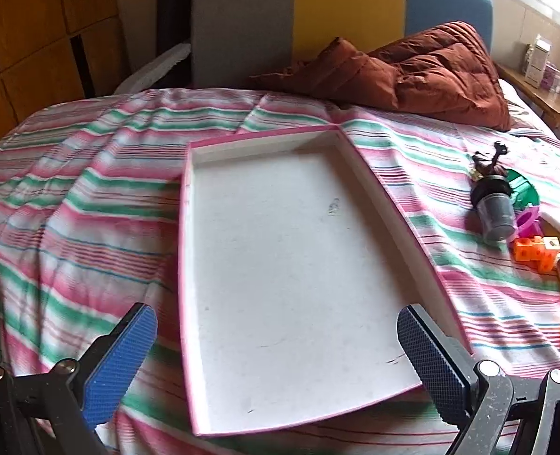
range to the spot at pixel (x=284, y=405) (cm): 16.6
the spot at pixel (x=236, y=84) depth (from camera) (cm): 95.7
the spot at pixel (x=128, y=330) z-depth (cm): 8.3
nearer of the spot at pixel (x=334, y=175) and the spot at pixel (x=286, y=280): spot at pixel (x=286, y=280)
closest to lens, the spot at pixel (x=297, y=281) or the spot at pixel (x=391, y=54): spot at pixel (x=297, y=281)
